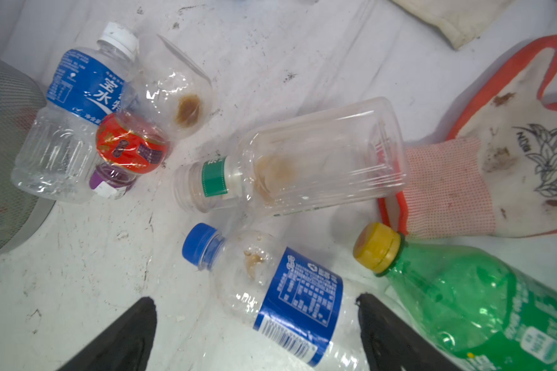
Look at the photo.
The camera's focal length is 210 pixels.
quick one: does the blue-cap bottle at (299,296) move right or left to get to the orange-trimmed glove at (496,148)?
right
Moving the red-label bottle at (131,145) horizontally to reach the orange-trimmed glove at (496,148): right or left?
right
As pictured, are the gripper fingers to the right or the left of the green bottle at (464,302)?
left
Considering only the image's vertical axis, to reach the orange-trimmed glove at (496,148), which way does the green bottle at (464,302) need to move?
up
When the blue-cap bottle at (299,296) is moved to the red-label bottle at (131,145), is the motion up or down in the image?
up
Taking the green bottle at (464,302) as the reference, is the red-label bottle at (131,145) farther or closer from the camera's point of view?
farther
